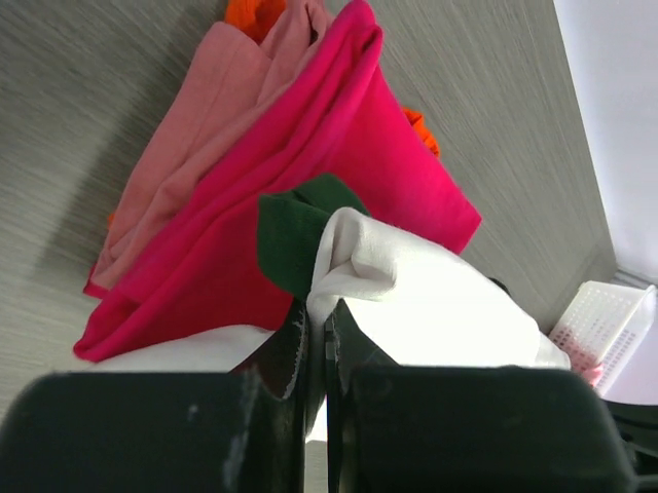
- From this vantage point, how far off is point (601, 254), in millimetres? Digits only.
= 813
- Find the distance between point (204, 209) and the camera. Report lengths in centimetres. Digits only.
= 19.7
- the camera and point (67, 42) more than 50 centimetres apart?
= No
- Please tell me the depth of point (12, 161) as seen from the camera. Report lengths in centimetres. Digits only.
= 21.4
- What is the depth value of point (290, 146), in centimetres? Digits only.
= 20.7
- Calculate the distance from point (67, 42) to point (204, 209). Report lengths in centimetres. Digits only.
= 11.6
